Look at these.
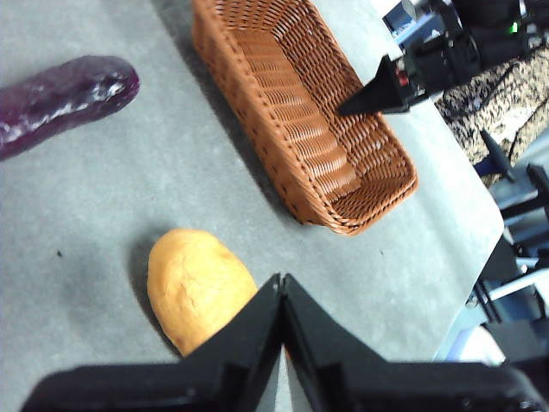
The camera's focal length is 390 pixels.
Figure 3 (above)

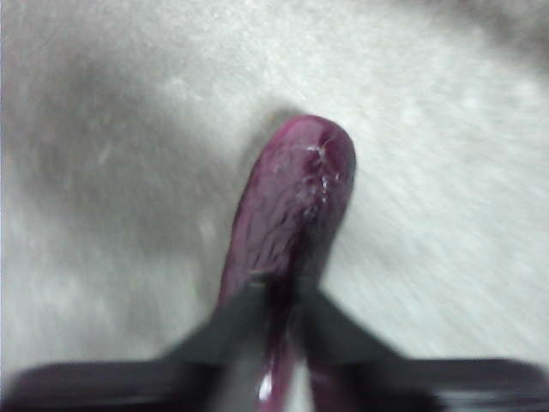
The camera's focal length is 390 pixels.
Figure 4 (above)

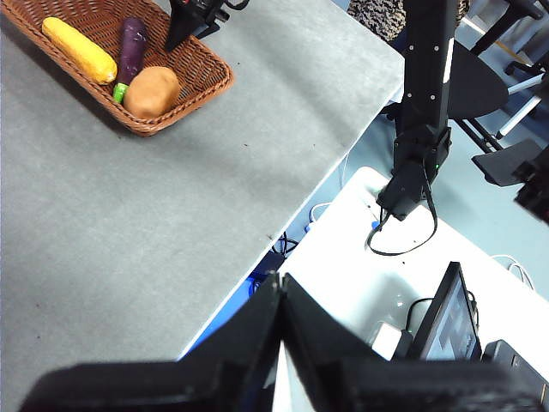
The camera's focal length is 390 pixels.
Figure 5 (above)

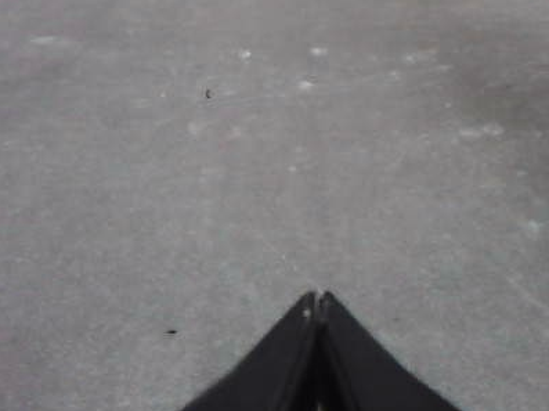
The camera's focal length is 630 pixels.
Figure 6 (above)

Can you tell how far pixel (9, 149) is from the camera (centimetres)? 42.1 cm.
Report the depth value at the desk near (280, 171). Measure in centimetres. 39.0 cm.
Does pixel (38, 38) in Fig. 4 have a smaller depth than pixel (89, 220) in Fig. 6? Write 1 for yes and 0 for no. 1
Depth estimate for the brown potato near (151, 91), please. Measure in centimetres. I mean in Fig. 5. 51.7 cm.
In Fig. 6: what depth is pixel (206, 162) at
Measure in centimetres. 40.1 cm.
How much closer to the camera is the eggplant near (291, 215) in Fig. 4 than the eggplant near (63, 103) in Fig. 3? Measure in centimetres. 11.3 cm.
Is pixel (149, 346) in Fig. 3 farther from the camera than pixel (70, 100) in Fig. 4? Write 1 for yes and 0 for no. 1
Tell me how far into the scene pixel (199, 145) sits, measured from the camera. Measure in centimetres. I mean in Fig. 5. 56.9 cm.
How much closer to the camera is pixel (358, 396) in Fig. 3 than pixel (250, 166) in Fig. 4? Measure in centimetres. 13.3 cm.
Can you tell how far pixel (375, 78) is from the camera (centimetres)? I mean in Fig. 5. 80.7 cm.
